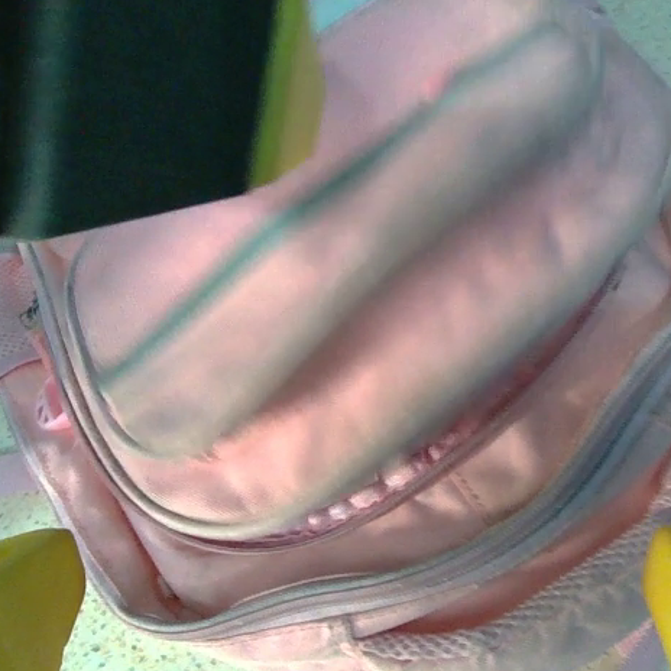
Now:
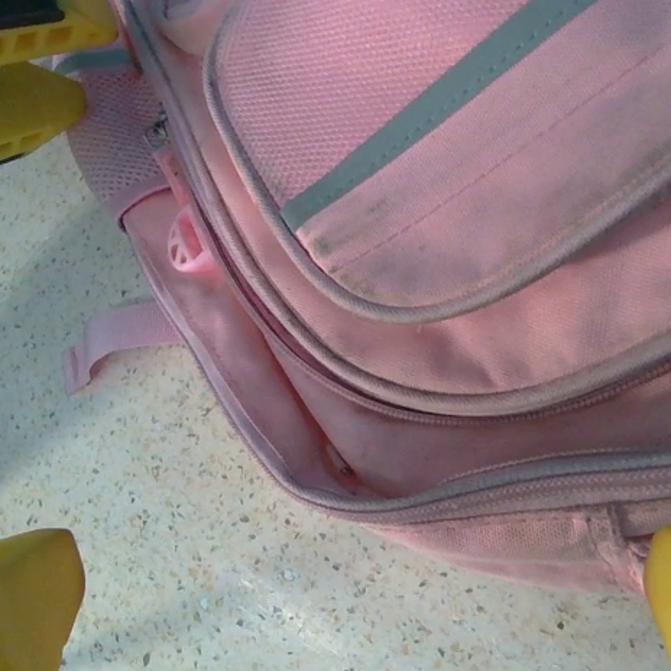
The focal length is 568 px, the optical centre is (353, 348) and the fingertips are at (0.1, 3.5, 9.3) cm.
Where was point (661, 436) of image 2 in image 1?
[377, 562]
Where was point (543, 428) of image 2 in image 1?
[311, 559]
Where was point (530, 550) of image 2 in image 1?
[297, 653]
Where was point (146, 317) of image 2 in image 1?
[15, 466]
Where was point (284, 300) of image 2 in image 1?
[111, 451]
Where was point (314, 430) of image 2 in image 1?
[148, 565]
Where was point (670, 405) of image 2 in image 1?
[390, 537]
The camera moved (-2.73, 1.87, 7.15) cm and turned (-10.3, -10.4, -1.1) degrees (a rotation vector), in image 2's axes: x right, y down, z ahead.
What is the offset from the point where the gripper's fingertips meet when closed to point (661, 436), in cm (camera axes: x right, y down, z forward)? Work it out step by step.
In image 1: (377, 562)
Lens distortion: small
With the camera's turn undone = (377, 562) rotated by (10.3, 10.4, 1.1) degrees = (476, 456)
Shift in x = 476 − 661 = -185 px
Pixels from centre = 476 − 353 = 123 px
Depth = (focal length × move right − pixels from centre × move ahead) / shift = (568 × (-2.73) − 123 × 7.15) / (-185) = (-1550.64 − 879.45) / (-185) = -2430.09 / (-185) = 13.1 cm
Right of the camera = (x − centre x) × depth / focal length = (661 − 353) × 13.1 / 568 = 7.1 cm
Down from the camera = (y − centre y) × depth / focal length = (436 − 348) × 13.1 / 568 = 2.0 cm
Offset = (right, down, depth) − fingertips = (7.1, 2.0, 13.1) − (0.1, 3.5, 9.3) = (7.0, -1.5, 3.8) cm
Between the fingers? no
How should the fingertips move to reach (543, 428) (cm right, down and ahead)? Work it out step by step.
In image 1: (311, 559)
Lens distortion: small
With the camera's turn undone = (311, 559) rotated by (10.3, 10.4, 1.1) degrees = (411, 449)
Shift in x = 411 − 543 = -132 px
Pixels from centre = 411 − 353 = 58 px
Depth = (focal length × move right − pixels from centre × move ahead) / shift = (568 × (-2.73) − 58 × 7.15) / (-132) = (-1550.64 − 414.7) / (-132) = -1965.34 / (-132) = 14.9 cm
Right of the camera = (x − centre x) × depth / focal length = (543 − 353) × 14.9 / 568 = 5.0 cm
Down from the camera = (y − centre y) × depth / focal length = (428 − 348) × 14.9 / 568 = 2.1 cm
Offset = (right, down, depth) − fingertips = (5.0, 2.1, 14.9) − (0.1, 3.5, 9.3) = (4.9, -1.4, 5.6) cm
Between the fingers? no
